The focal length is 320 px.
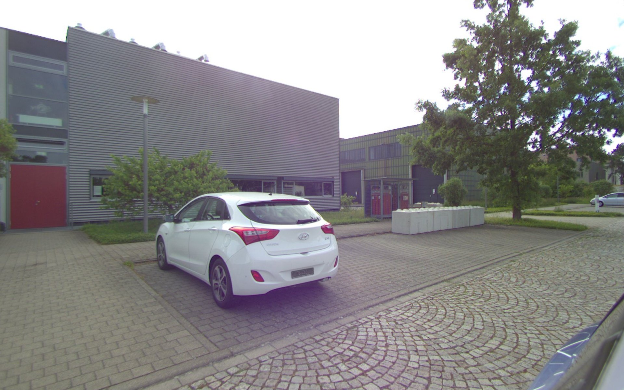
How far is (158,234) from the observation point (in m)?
6.36

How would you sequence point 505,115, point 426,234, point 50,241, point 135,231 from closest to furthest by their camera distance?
point 50,241 → point 135,231 → point 426,234 → point 505,115

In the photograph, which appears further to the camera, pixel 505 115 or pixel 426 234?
pixel 505 115

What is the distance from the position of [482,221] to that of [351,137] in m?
36.7

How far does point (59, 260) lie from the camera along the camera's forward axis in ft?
22.2

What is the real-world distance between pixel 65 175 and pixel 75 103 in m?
3.13

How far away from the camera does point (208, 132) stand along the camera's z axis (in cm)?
1835

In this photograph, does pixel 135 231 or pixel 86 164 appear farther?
pixel 86 164

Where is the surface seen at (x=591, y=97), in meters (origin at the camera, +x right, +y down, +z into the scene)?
(12.97, -4.11, 14.76)

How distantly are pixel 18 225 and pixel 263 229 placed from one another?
47.5ft

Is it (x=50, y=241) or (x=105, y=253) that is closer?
(x=105, y=253)

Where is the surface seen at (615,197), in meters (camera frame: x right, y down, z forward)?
(33.35, 0.65, 35.01)

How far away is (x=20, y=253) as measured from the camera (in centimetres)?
740

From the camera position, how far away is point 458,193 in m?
29.0

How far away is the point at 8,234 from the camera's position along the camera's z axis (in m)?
11.0

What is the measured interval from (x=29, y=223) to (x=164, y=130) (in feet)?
22.5

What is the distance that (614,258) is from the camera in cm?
744

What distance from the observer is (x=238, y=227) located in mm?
4058

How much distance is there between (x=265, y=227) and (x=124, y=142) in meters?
14.5

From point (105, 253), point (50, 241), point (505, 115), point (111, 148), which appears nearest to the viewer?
point (105, 253)

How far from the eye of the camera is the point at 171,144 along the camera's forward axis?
1698cm

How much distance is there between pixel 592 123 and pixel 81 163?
22682 millimetres

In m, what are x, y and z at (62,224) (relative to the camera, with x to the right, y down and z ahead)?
(-10.68, 1.39, 14.02)
